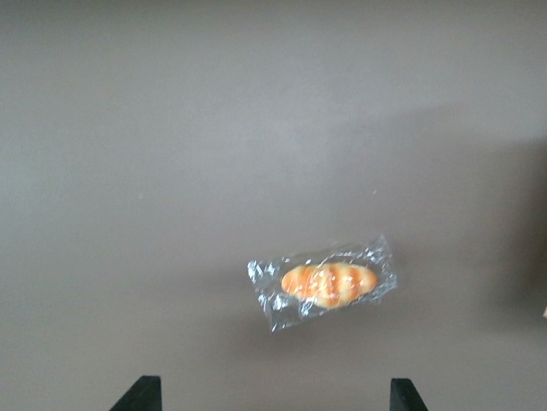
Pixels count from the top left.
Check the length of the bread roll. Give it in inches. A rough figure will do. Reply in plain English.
Maybe 5 inches.
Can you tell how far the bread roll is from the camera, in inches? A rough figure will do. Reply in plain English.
The depth is 21 inches.
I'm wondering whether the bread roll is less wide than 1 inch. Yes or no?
No
